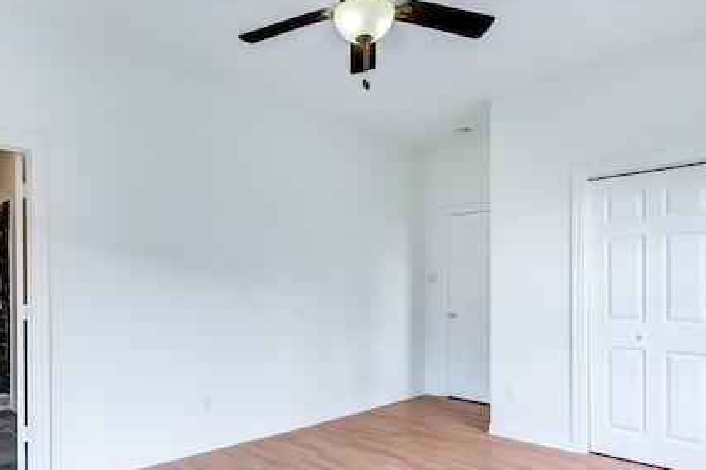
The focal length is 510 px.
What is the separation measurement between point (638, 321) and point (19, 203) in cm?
402

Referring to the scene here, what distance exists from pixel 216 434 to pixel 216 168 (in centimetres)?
198

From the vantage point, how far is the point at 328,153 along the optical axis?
469 cm

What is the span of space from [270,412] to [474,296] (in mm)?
2466

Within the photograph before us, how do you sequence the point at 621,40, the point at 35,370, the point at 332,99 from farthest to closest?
the point at 332,99 → the point at 621,40 → the point at 35,370

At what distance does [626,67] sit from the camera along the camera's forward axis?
12.1 ft

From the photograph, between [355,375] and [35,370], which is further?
[355,375]

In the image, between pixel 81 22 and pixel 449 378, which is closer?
pixel 81 22

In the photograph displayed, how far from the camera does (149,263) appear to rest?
3312mm

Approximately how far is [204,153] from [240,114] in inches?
18.4

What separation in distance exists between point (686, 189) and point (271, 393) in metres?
3.25

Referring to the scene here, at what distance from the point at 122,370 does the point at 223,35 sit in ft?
7.17

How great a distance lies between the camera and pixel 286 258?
4.23 m

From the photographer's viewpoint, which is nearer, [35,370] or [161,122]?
[35,370]

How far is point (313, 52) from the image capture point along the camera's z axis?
3380 mm

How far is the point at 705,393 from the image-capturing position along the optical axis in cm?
327

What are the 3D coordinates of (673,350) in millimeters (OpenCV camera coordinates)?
(2069, 763, 3402)

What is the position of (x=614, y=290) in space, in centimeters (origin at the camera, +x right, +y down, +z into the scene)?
(181, 40, 367)

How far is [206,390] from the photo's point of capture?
3570mm

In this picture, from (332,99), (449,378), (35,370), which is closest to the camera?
(35,370)

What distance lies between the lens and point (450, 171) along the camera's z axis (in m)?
5.55

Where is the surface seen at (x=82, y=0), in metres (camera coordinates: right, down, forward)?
(-1.44, -1.23, 2.71)

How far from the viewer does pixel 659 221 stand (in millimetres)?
3509
